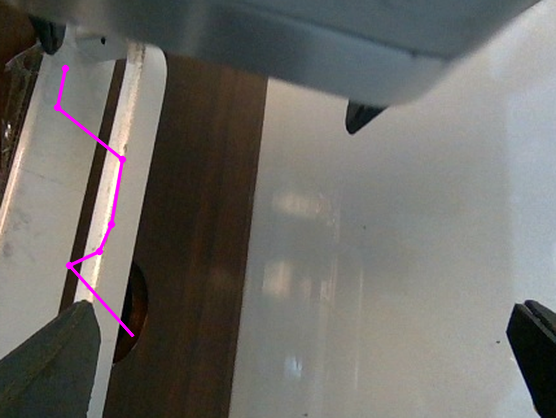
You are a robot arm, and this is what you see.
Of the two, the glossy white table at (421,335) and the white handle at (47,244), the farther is the glossy white table.
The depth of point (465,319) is 0.260 meters.
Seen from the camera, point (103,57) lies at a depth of 0.176 meters.
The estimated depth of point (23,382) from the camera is 0.073 meters.
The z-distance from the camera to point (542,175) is 0.269 meters.
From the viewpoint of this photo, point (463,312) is 0.261 meters away.
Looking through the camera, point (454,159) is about 0.289 meters away.
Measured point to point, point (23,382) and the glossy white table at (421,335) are 0.224 meters apart.
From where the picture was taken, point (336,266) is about 0.293 meters away.
